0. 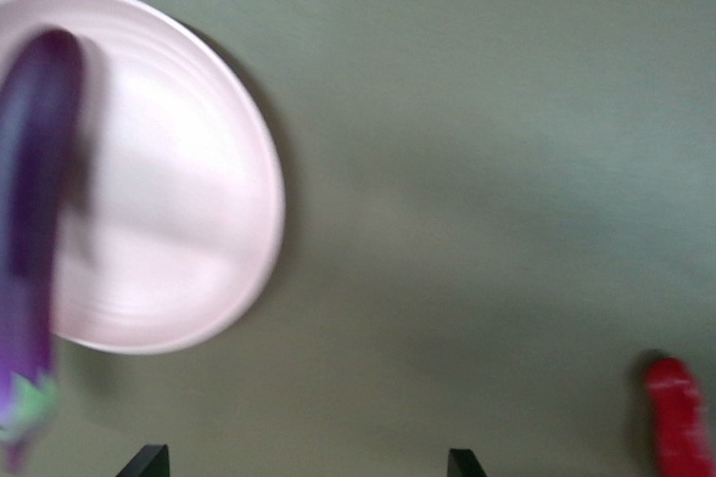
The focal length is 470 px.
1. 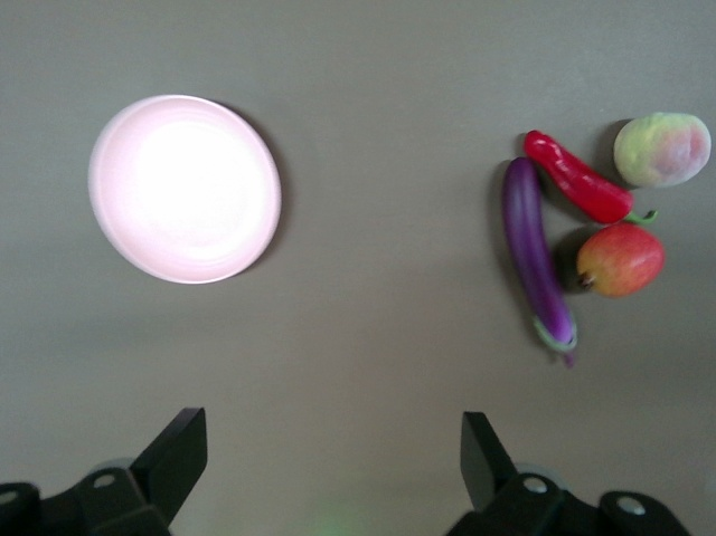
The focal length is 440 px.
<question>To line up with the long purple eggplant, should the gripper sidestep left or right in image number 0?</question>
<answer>Left</answer>
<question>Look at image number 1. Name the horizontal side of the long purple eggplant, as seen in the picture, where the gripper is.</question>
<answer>Left</answer>
